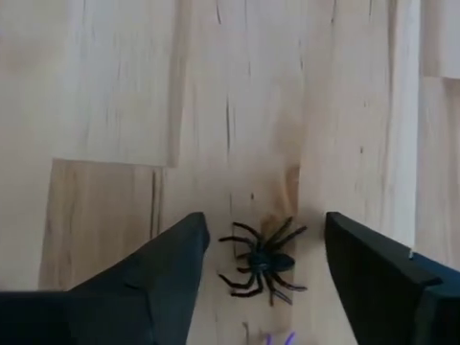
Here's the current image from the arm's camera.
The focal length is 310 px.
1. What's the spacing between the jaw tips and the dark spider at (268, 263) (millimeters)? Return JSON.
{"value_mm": 13}
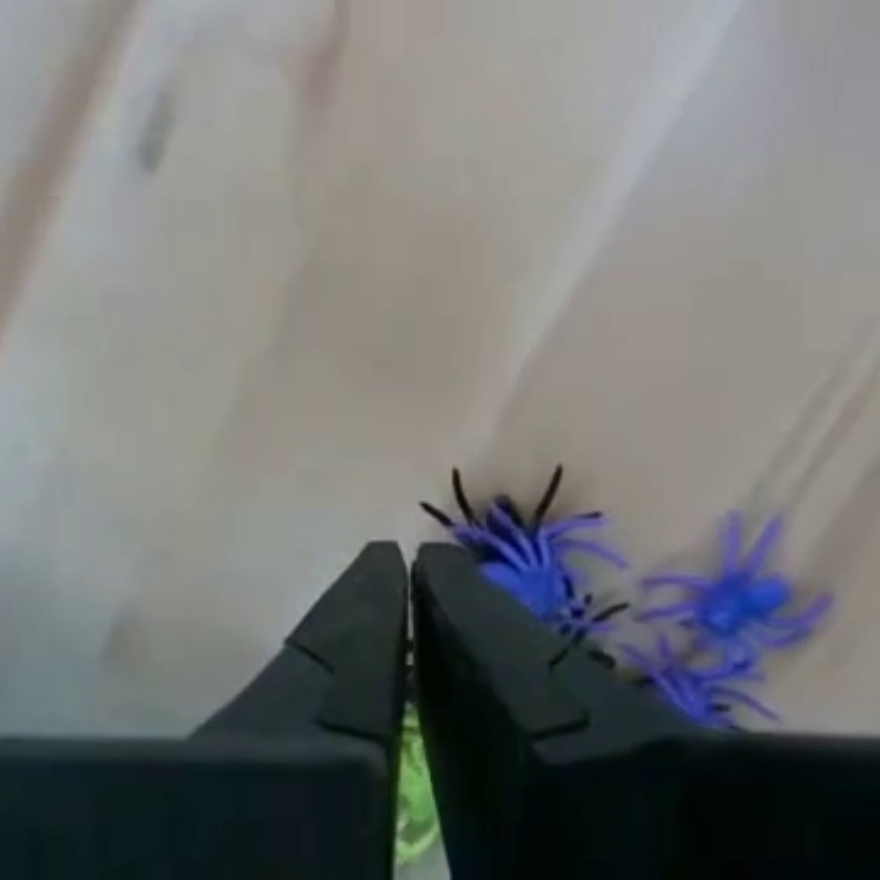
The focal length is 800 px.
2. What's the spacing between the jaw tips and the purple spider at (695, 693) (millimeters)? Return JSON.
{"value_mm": 74}
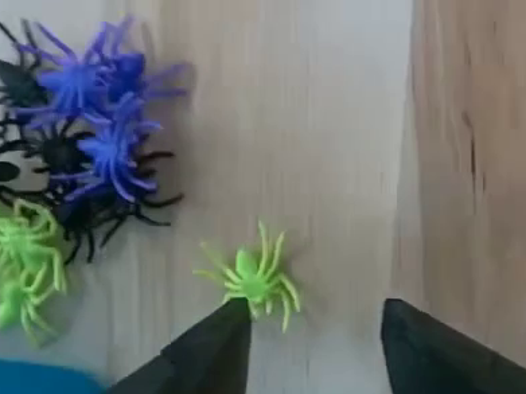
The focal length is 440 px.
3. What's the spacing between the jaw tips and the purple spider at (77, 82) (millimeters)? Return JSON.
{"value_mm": 91}
